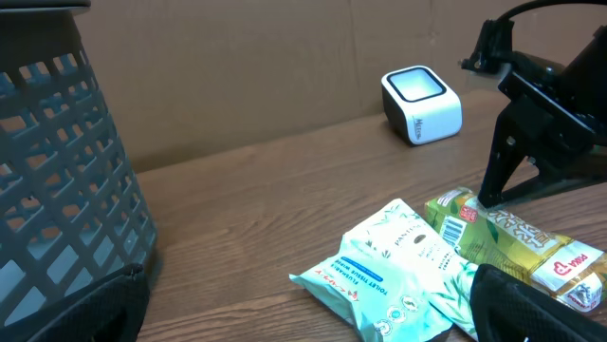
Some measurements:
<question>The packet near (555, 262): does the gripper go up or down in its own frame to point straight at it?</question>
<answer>down</answer>
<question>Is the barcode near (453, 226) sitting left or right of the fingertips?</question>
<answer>right</answer>
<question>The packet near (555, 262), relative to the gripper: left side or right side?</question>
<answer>right</answer>
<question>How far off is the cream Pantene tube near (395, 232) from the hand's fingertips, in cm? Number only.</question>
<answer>21.7</answer>
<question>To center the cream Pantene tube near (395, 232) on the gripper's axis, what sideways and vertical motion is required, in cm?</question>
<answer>8.7 right and 10.8 down</answer>
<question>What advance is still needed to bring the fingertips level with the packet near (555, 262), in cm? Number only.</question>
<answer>9.3</answer>
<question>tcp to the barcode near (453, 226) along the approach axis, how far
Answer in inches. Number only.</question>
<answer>6.4</answer>
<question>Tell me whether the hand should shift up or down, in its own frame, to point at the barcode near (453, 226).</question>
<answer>down</answer>
